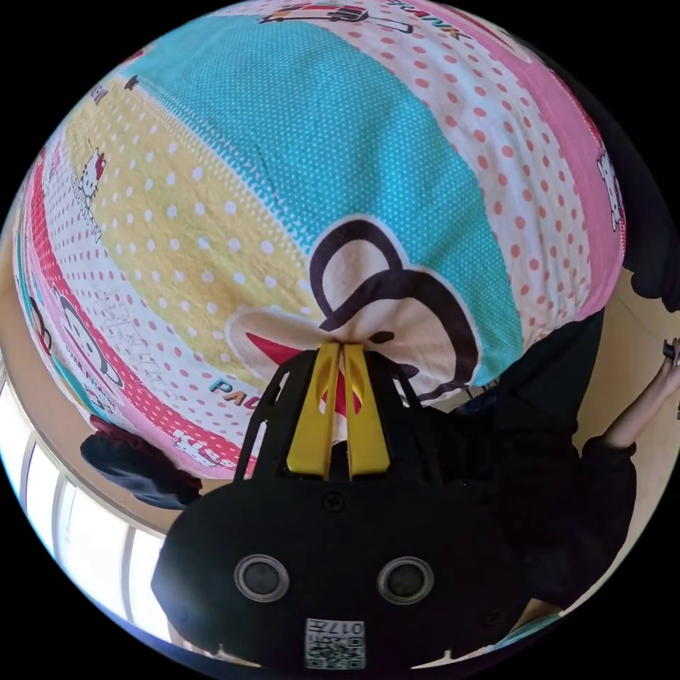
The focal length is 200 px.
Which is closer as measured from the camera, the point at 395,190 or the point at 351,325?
the point at 395,190

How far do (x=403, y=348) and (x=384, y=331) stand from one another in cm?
2.6

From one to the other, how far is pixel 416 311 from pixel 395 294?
0.078 feet

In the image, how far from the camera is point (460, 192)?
0.309 ft

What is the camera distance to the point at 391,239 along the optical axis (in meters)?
0.12

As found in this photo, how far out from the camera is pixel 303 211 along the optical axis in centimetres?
10.3

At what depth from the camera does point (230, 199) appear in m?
0.09

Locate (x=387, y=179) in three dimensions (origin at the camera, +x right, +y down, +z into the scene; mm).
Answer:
(27, -104, 94)

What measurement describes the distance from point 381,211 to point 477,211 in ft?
0.24

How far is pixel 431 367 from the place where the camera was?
180mm

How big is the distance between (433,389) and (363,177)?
19.7cm

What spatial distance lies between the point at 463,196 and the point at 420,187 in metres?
0.03

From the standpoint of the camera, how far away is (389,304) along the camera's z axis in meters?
0.14

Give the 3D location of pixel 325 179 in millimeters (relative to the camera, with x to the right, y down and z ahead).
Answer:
(-11, -101, 93)

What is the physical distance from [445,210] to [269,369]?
18.9 cm

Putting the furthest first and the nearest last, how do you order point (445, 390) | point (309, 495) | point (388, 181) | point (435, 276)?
point (445, 390)
point (435, 276)
point (388, 181)
point (309, 495)

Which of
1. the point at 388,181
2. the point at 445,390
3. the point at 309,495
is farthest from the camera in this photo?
the point at 445,390

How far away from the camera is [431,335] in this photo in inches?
6.33

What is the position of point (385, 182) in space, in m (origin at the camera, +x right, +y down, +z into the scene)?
(0.026, -0.102, 0.095)

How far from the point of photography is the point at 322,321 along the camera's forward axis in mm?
150

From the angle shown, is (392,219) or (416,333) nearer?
(392,219)

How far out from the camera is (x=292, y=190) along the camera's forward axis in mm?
96

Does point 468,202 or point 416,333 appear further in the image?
point 416,333
